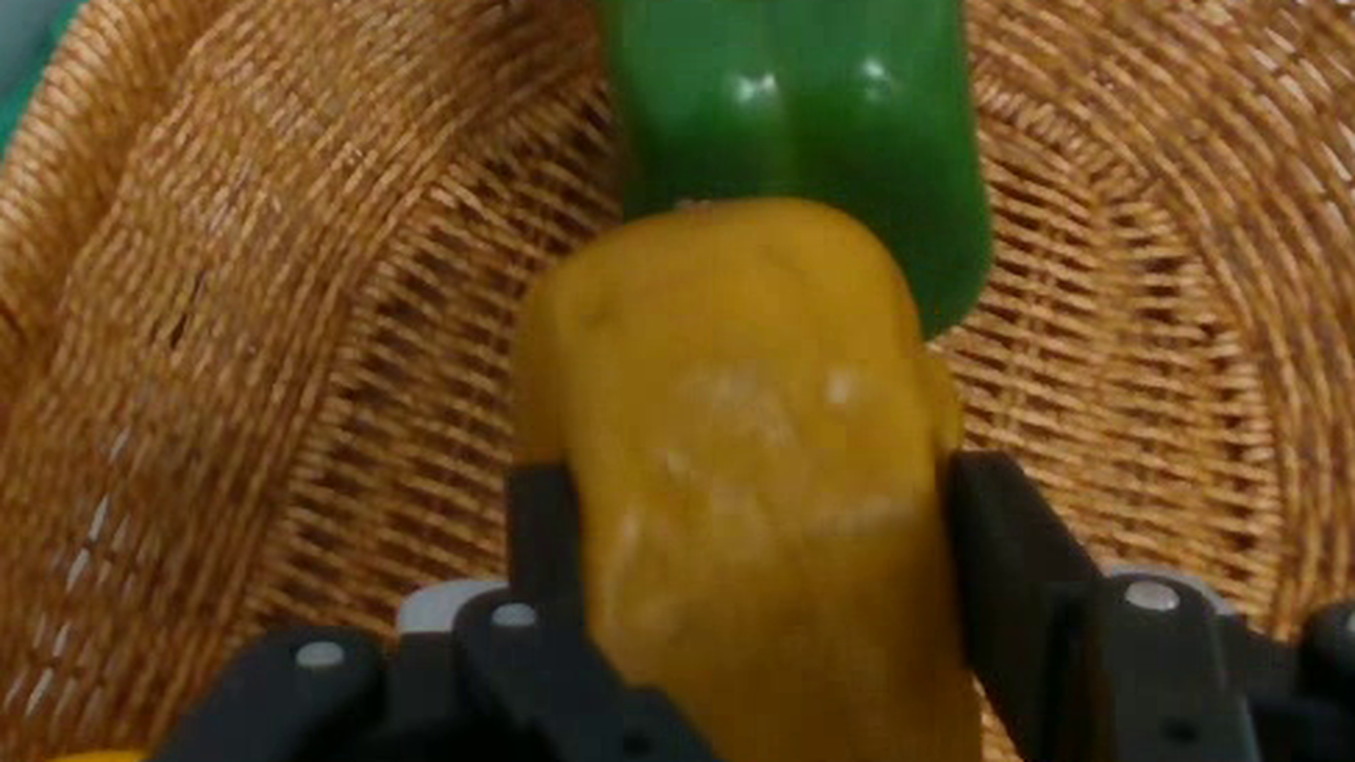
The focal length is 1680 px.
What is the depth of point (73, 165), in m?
0.258
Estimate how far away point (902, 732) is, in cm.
17.7
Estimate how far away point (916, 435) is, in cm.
18.5
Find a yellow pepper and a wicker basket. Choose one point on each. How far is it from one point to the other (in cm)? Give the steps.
Yellow pepper: at (733, 385), depth ≈ 18.4 cm
Wicker basket: at (196, 415), depth ≈ 29.9 cm
Difference in the image plane ≈ 7.9 cm
Depth difference = 29.9 - 18.4 = 11.5 cm
Straight-line distance = √(difference in the image plane² + depth difference²) = √(7.9² + 11.5²) = 14.0 cm
